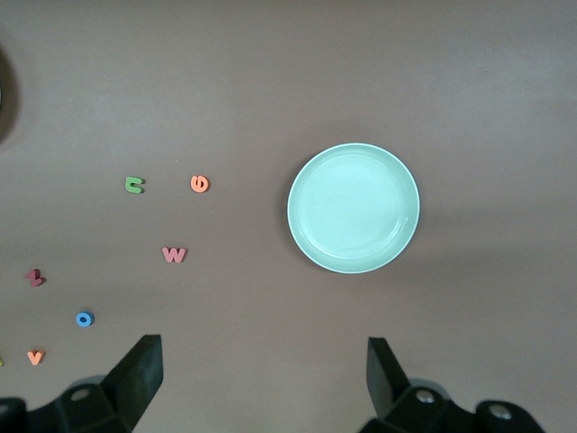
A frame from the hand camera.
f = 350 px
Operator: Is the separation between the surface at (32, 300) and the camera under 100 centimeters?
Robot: Yes.
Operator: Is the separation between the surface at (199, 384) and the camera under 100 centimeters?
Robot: Yes.
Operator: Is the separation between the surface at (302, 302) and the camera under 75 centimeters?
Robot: Yes.
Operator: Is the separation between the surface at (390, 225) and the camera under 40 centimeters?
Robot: No.
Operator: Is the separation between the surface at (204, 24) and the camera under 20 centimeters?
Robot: No.
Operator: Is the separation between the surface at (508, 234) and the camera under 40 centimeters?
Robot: No.
